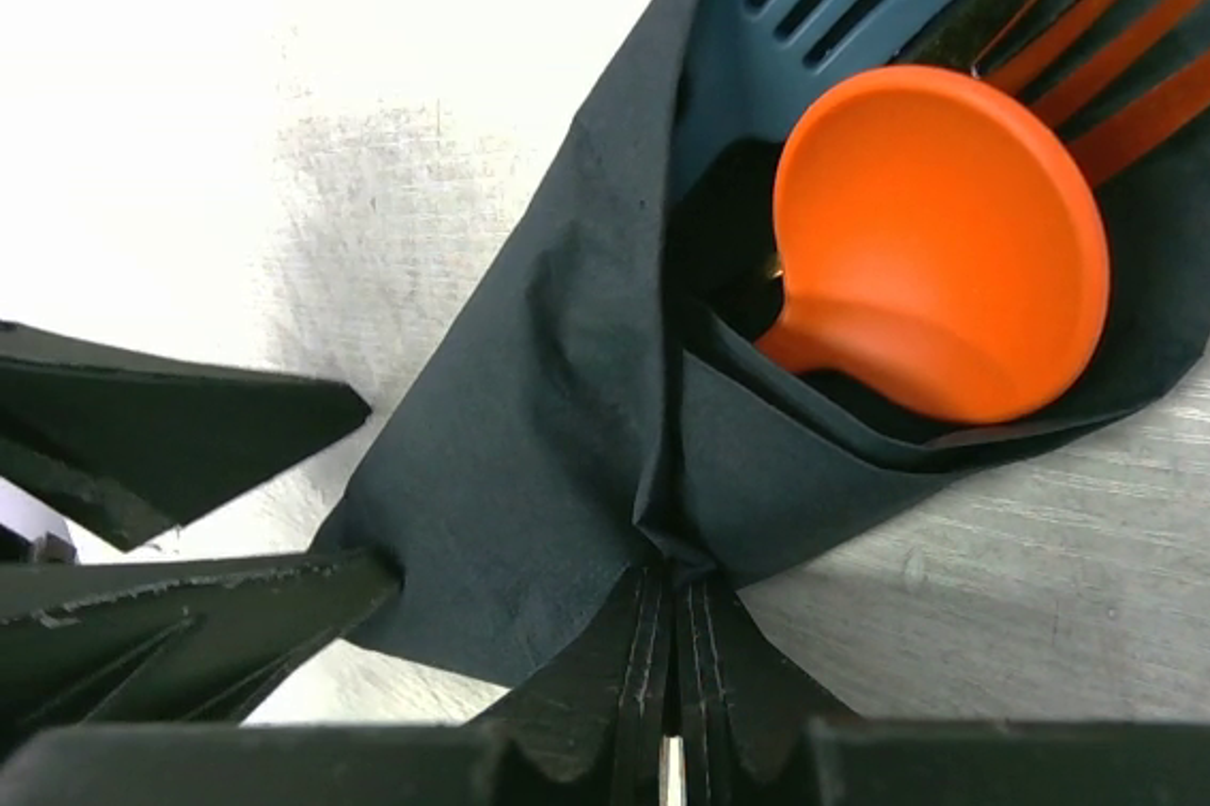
range to the orange spoon bowl (centimeters):
8.6
width across the orange spoon bowl (centimeters):
3.6
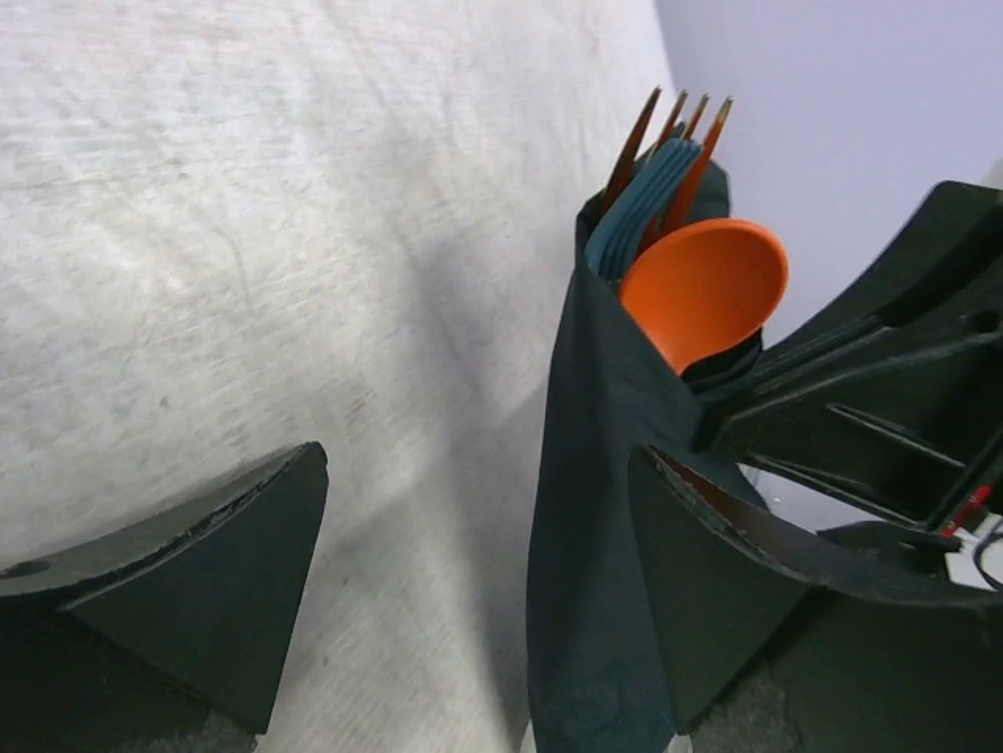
range to the orange spoon bowl (centimeters):
14.7
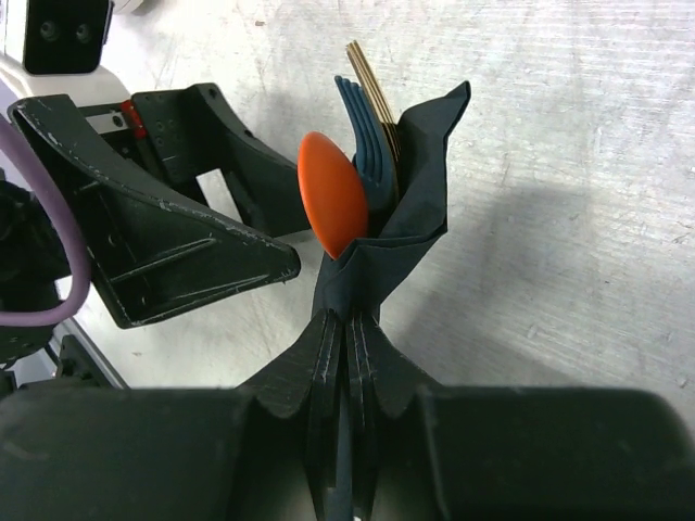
range to the orange spoon (centimeters):
12.6
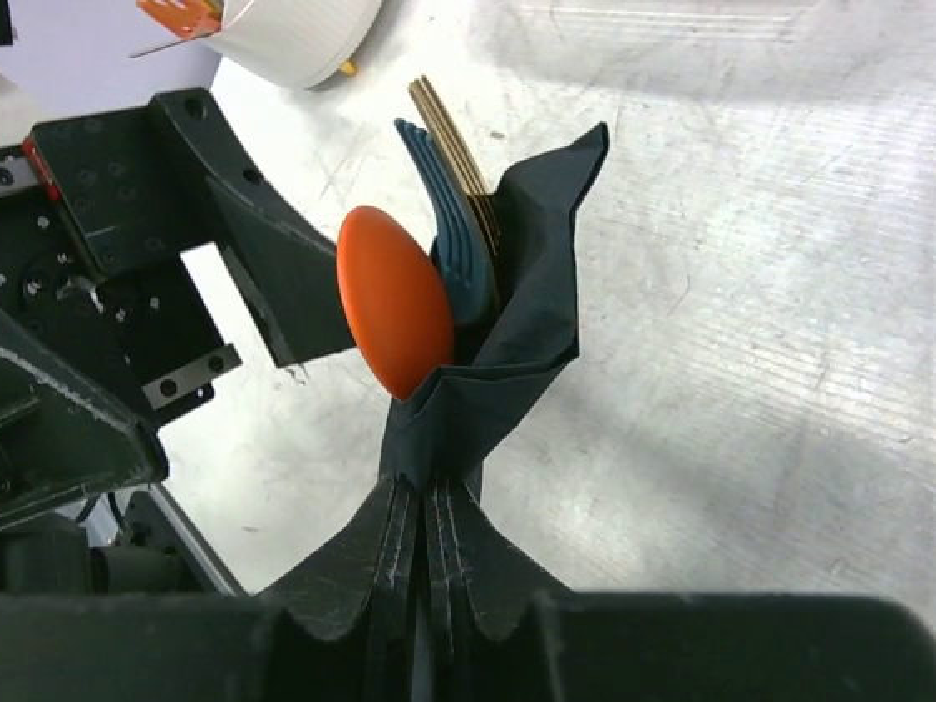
range to the orange spoon (centimeters):
12.6
